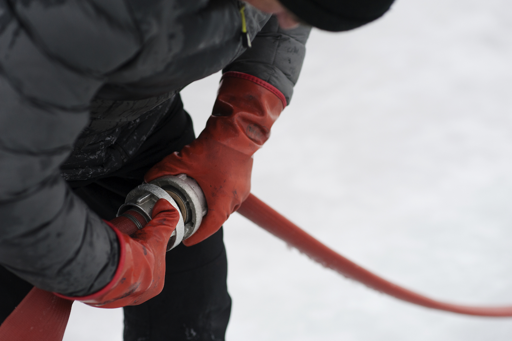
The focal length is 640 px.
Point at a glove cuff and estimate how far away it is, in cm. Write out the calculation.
Location: (258, 82)
Endpoints: (228, 71), (285, 98)
Size in pixels = √((285 − 228)² + (98 − 71)²) = 63 px
True size ≈ 10.1 cm
Distance from the camera = focal length × true size / size in pixels = 640 × 10.1 / 63 = 102.6 cm
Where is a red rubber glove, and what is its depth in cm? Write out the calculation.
Location: (226, 147)
Endpoints: (184, 242), (258, 78)
Size in pixels = √((258 − 184)² + (242 − 78)²) = 180 px
True size ≈ 27.8 cm
Distance from the camera = focal length × true size / size in pixels = 640 × 27.8 / 180 = 98.8 cm
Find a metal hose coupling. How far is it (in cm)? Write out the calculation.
Location: (176, 197)
Endpoints: (126, 196), (207, 211)
Size in pixels = √((207 − 126)² + (211 − 196)²) = 82 px
True size ≈ 12.1 cm
Distance from the camera = focal length × true size / size in pixels = 640 × 12.1 / 82 = 94.4 cm
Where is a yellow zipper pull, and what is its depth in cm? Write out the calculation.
Location: (244, 30)
Endpoints: (241, 6), (248, 47)
Size in pixels = √((248 − 241)² + (47 − 6)²) = 42 px
True size ≈ 5.1 cm
Distance from the camera = focal length × true size / size in pixels = 640 × 5.1 / 42 = 77.7 cm
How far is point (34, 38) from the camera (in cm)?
64.6
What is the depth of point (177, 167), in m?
0.968
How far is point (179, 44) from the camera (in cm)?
70.5
